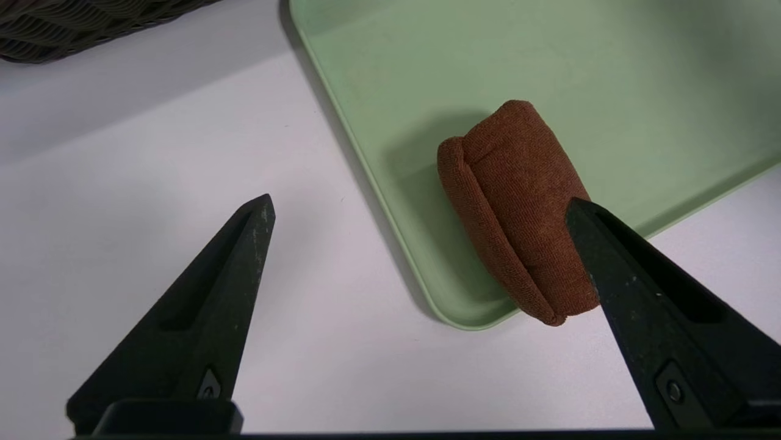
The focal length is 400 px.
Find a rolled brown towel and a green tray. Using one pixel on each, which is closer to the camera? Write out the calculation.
Rolled brown towel: pixel (518, 208), depth ≈ 21.6 cm
Green tray: pixel (488, 61), depth ≈ 28.6 cm
Compare the depths: 21.6 < 28.6
Closer: rolled brown towel
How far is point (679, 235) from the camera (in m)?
0.298
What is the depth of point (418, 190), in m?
0.272
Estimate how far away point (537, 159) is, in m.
0.219
